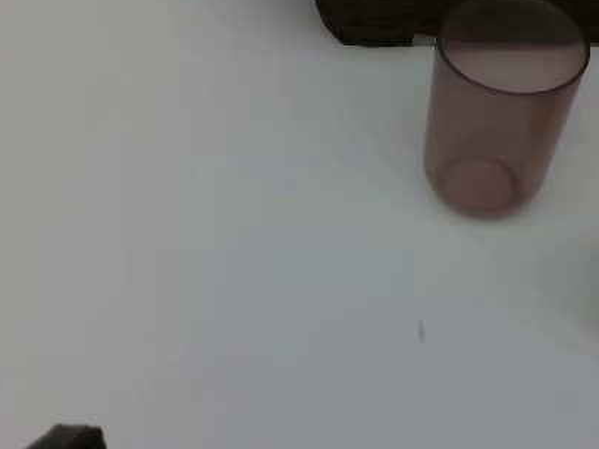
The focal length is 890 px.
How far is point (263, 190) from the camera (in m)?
0.463
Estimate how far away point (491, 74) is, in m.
0.408
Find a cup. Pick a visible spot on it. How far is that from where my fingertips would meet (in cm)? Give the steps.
Where the fingertips would meet: at (399, 446), depth: about 12.4 cm
Cup: at (511, 56), depth: about 40.7 cm
Forward = object depth - fingertip depth = 40.7 - 12.4 = 28.3 cm
Right of the fingertips: about 5.9 cm
Down from the fingertips: about -10.9 cm
Straight-line distance = sqrt(forward^2 + right^2 + down^2) = sqrt(28.3^2 + 5.9^2 + (-10.9)^2) = 30.9 cm
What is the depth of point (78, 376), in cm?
39.3
